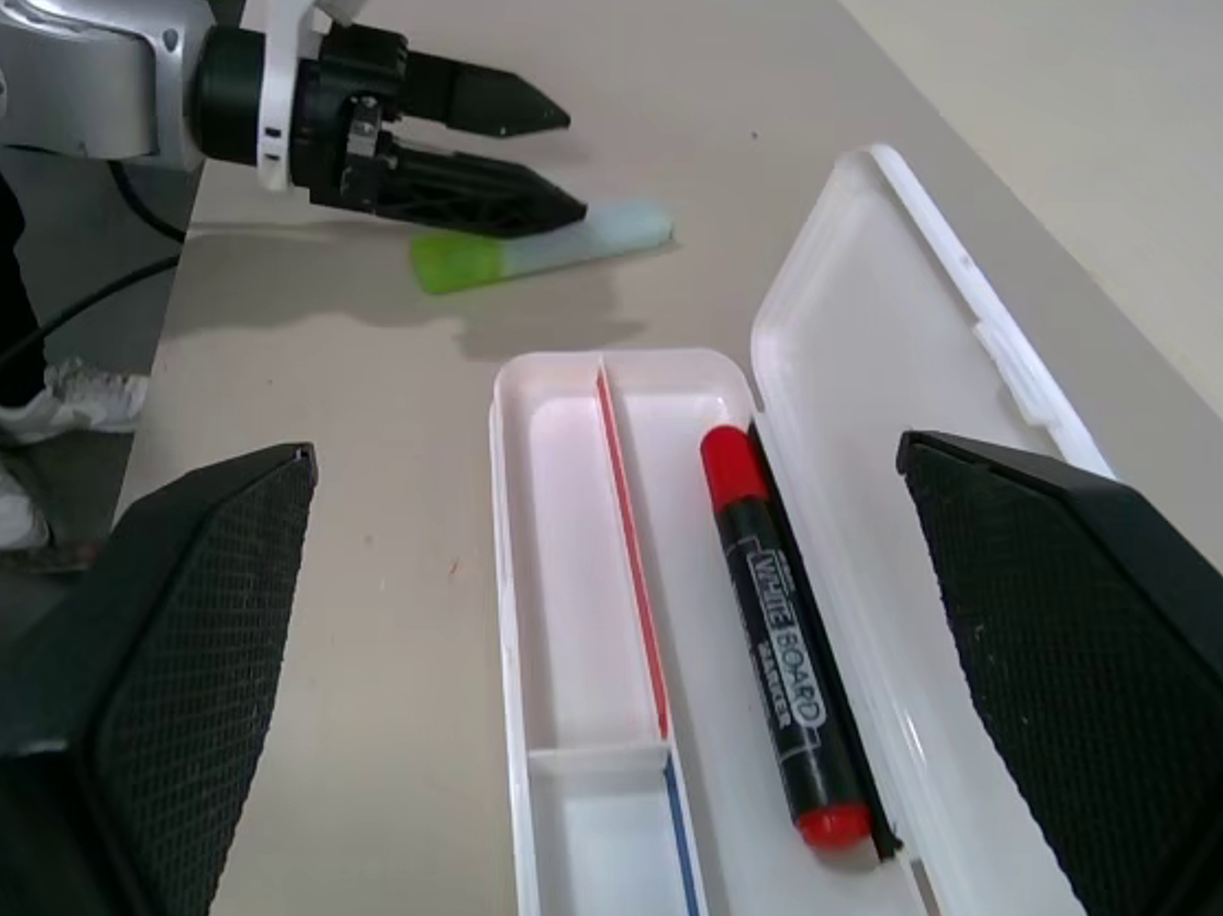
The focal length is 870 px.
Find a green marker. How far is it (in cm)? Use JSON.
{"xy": [550, 247], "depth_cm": 36.8}
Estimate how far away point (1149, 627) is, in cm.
6.3
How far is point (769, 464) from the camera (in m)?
0.281
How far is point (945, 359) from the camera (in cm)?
20.9
